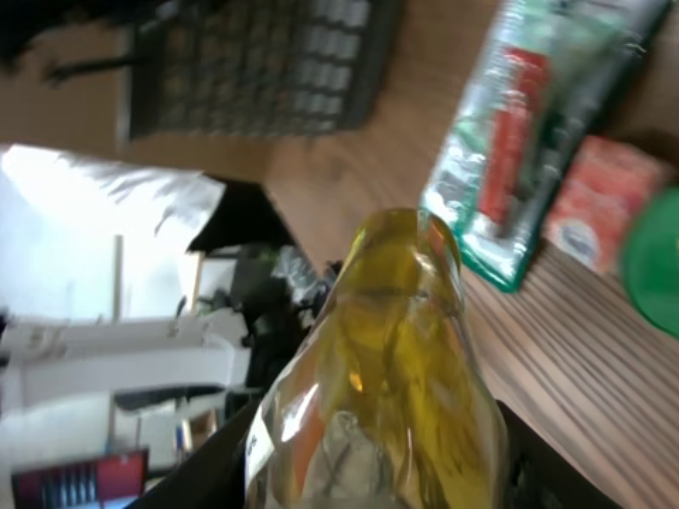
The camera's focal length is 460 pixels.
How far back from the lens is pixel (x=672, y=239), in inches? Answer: about 7.1 inches
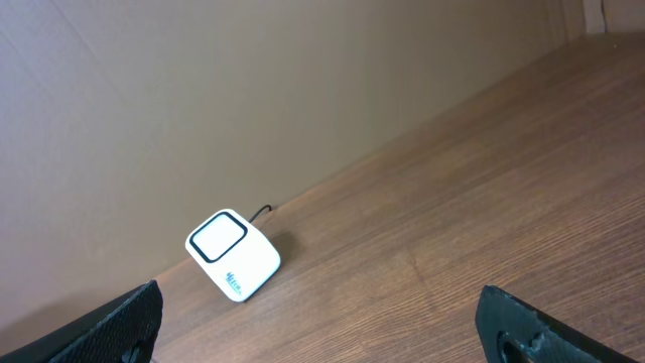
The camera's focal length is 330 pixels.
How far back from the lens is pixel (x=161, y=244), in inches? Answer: about 26.0 inches
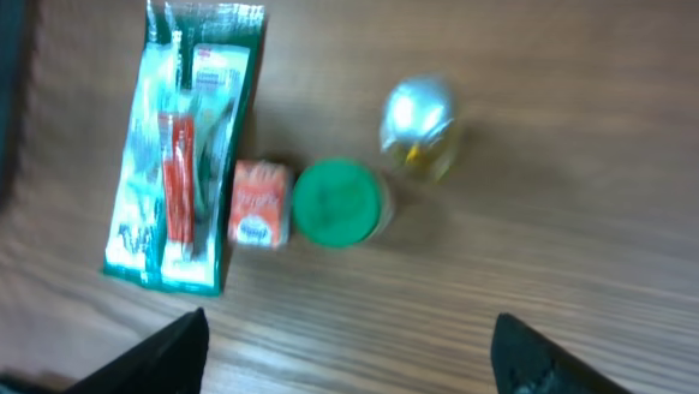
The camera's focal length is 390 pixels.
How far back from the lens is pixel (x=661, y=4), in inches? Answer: about 12.0 inches
